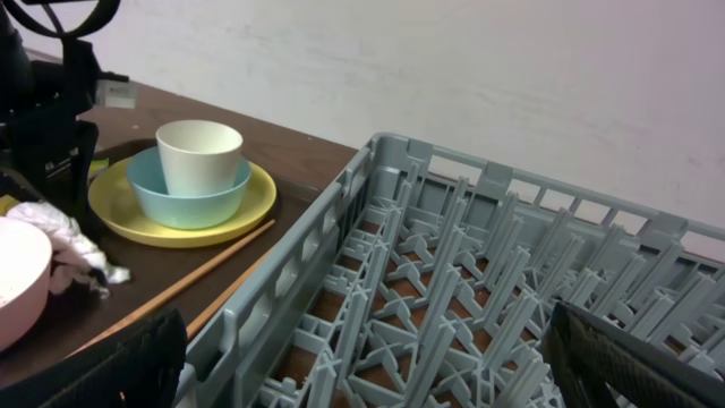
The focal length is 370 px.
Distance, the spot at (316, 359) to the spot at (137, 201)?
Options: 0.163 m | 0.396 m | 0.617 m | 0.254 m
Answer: 0.254 m
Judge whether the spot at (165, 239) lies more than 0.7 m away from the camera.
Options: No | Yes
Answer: No
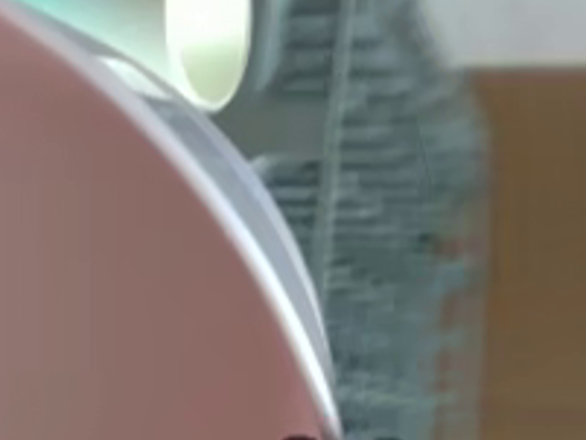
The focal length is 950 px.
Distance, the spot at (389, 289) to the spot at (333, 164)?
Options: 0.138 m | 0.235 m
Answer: 0.235 m
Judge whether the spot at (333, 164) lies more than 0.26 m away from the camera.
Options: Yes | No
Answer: Yes
